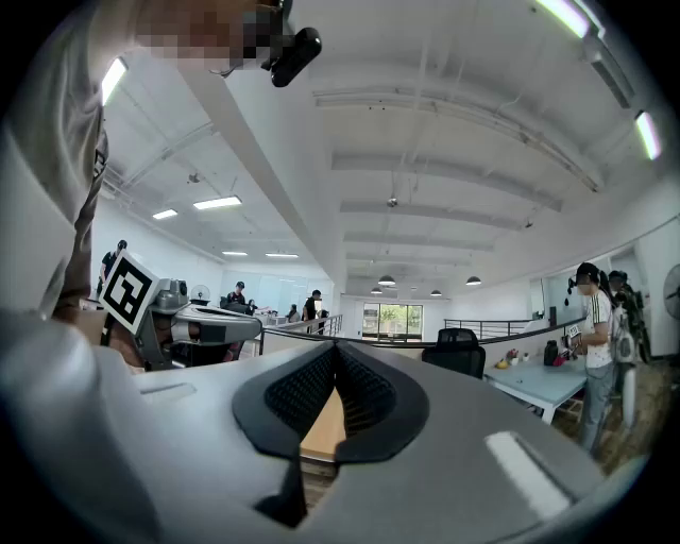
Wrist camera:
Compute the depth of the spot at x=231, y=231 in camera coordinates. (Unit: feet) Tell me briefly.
Maybe 17.1 ft.
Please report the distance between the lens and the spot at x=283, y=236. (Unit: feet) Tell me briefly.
About 18.1 ft.
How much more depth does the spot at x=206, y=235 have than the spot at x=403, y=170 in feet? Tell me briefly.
Around 8.3 ft, I think.
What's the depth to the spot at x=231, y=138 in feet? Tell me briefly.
Close to 2.5 ft.
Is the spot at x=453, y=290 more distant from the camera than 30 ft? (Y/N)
N
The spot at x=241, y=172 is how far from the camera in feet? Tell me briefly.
Its depth is about 8.9 ft.
